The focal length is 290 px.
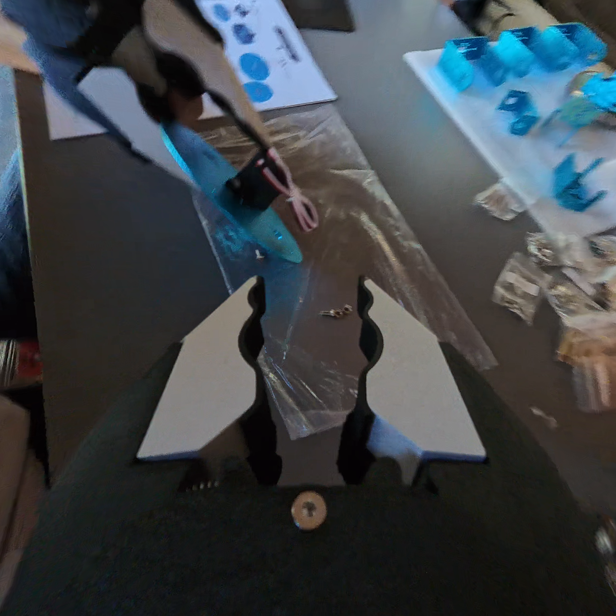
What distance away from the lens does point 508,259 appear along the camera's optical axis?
268 millimetres

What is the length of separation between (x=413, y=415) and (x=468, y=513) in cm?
2.3

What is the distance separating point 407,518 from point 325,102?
391 mm

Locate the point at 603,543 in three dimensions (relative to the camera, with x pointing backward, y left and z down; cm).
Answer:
(-17.5, -18.6, 14.7)

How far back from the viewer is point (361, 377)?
0.080m

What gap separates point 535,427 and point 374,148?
29.5 centimetres

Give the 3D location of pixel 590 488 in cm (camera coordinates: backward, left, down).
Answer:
(-19.5, -19.7, 12.6)

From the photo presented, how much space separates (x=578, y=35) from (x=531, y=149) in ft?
0.860

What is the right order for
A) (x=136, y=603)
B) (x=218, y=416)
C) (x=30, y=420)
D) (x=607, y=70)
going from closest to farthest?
1. (x=136, y=603)
2. (x=218, y=416)
3. (x=30, y=420)
4. (x=607, y=70)

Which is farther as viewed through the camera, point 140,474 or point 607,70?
point 607,70

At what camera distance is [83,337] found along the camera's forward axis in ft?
0.682

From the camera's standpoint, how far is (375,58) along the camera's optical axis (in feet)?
1.231

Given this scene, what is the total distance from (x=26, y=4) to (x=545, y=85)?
53.6cm

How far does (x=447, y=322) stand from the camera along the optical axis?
0.237 metres

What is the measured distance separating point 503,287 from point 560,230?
0.103 metres

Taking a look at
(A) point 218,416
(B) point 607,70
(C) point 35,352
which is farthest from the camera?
(B) point 607,70

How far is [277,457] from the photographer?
7.40 inches

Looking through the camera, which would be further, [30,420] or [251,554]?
[30,420]

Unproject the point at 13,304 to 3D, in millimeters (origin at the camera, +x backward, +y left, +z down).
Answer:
(-351, 345, -4)

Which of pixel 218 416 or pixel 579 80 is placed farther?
pixel 579 80

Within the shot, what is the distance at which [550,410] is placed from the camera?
0.214 meters

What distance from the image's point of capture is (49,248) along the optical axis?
232 millimetres

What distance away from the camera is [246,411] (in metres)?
0.071
